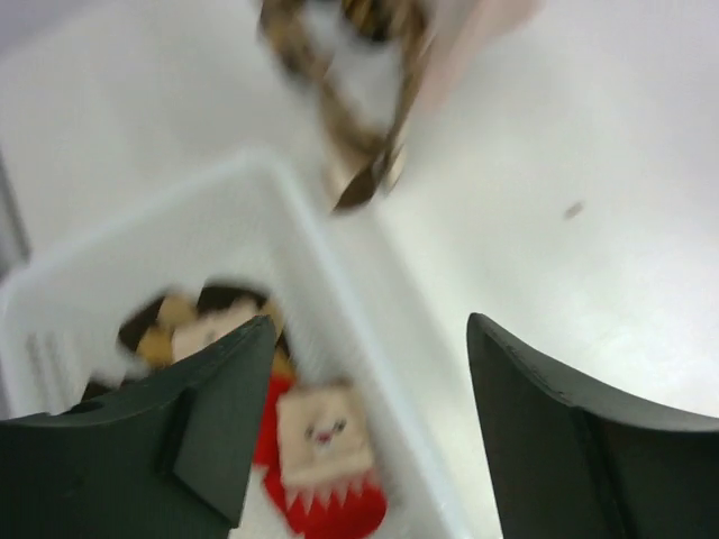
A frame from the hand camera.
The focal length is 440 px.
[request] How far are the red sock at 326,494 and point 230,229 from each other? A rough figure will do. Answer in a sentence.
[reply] Measured point to point, the red sock at 326,494 and point 230,229 are 238 millimetres apart.
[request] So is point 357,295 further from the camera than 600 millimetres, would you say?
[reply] no
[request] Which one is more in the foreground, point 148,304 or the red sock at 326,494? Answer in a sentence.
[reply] The nearer to the camera, of point 148,304 and the red sock at 326,494, is the red sock at 326,494.
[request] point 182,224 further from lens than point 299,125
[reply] no
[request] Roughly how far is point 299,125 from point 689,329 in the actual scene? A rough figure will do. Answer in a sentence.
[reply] The straight-line distance between point 299,125 and point 689,329 is 409 millimetres.
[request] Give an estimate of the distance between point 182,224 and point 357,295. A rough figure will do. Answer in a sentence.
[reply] The vector from point 182,224 to point 357,295 has a length of 166 millimetres.
